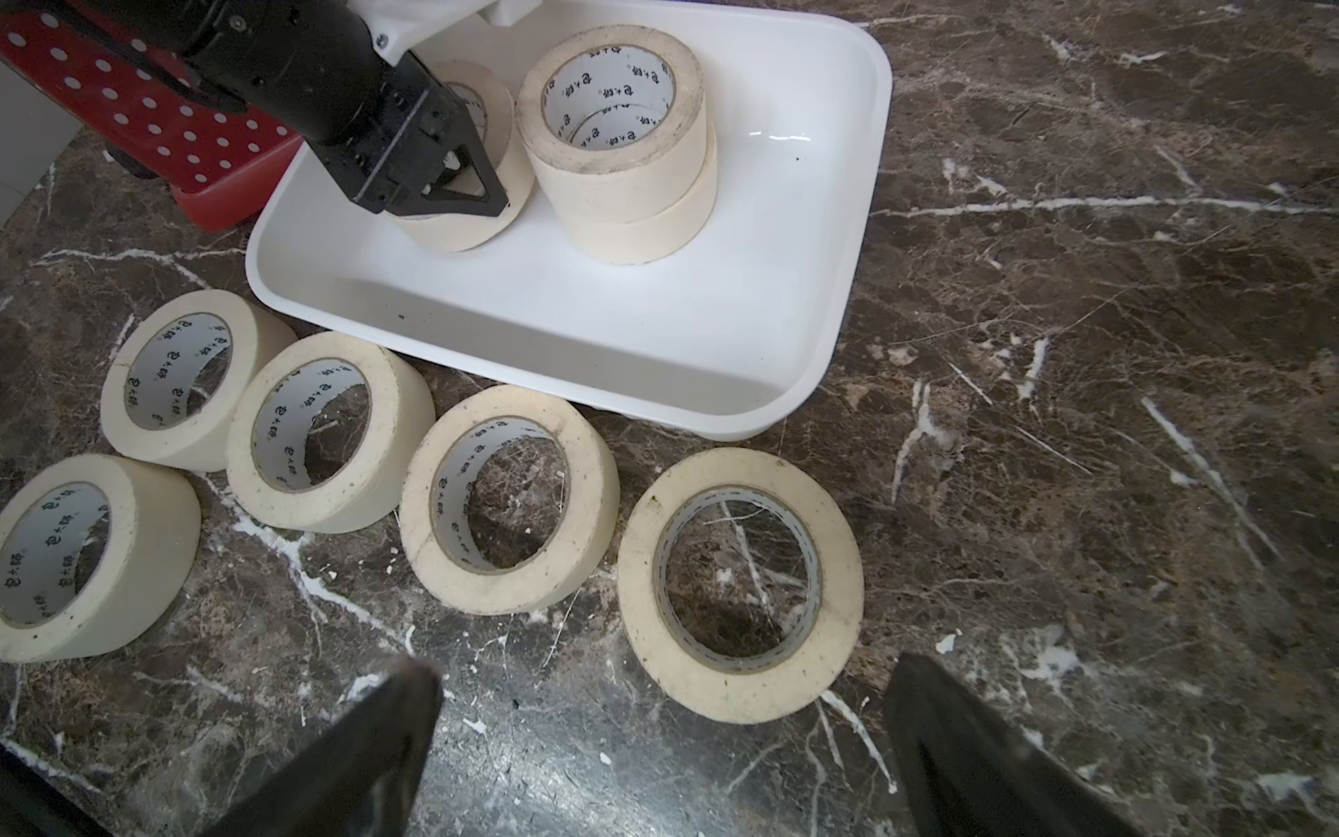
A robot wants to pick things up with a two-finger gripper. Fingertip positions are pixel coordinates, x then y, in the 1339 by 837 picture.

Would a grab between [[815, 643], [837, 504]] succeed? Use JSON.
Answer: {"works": false, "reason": "finger_hits_object"}

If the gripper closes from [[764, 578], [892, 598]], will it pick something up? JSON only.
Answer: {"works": true}

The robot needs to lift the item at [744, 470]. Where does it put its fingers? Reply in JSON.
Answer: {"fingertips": [[780, 559], [858, 528]]}

